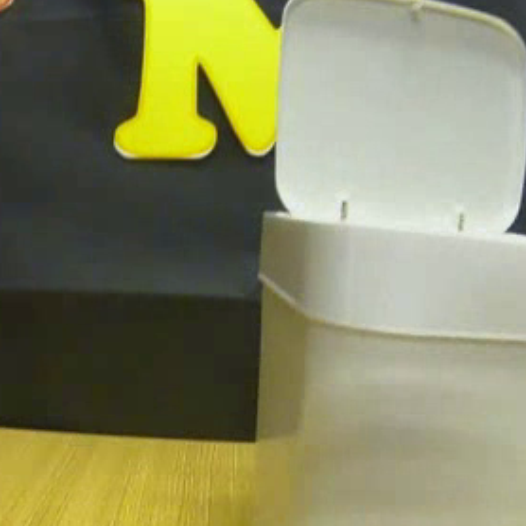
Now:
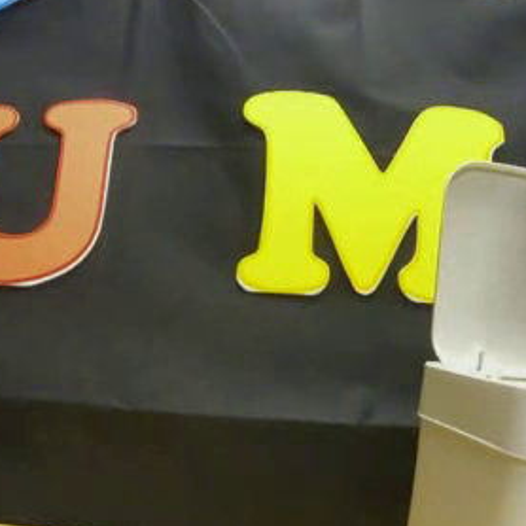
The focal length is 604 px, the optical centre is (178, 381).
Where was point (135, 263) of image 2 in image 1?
[11, 140]
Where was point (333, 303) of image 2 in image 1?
[223, 167]
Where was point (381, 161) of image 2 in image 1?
[273, 17]
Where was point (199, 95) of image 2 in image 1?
out of view
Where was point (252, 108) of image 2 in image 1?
out of view
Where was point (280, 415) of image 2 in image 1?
[165, 291]
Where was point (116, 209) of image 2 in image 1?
out of view
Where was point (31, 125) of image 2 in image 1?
out of view
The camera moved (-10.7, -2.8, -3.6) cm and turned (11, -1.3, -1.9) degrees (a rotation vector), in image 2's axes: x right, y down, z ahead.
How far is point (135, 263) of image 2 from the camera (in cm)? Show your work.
In image 1: (11, 140)
Lens distortion: too large to triangulate
Depth by eye ≈ 65.2 cm
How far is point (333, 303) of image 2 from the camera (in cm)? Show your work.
In image 1: (223, 167)
Lens distortion: too large to triangulate
Depth by eye ≈ 63.6 cm
